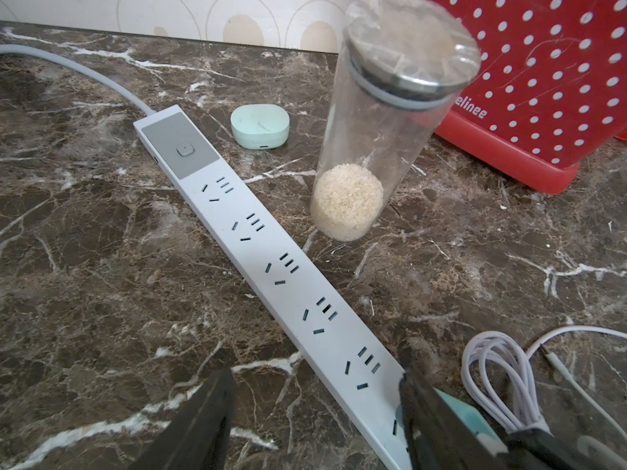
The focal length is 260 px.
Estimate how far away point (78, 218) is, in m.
0.22
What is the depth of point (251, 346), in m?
0.20
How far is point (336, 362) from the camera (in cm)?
17.4
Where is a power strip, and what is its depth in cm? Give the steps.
Location: (358, 371)
Opposite edges: (263, 302), (313, 264)
Size in the image = sqrt((313 - 263)**2 + (302 - 264)**2) = 63 px
Physical size ~ 4.5 cm
Depth = focal length * physical size / size in the image = 260 * 4.5 / 63 = 18.6 cm
